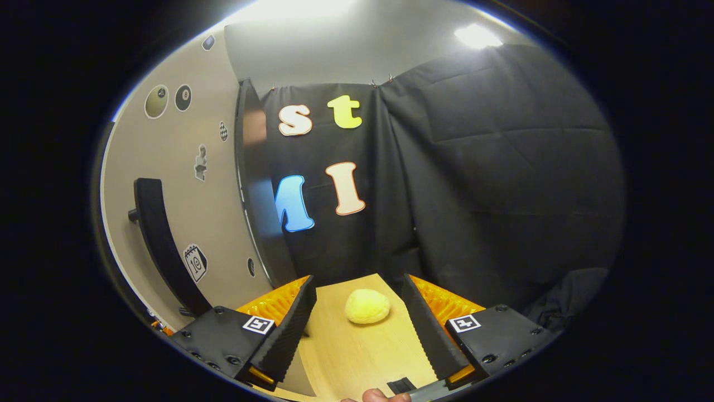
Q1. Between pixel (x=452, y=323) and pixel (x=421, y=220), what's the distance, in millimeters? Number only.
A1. 855

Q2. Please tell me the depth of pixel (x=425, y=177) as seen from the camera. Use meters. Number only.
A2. 0.834

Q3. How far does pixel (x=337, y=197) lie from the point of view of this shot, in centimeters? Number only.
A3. 91.7

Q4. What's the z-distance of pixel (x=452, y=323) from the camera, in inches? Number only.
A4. 2.4

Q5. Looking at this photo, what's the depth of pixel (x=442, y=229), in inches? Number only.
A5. 31.4

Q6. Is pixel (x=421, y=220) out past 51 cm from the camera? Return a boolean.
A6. true

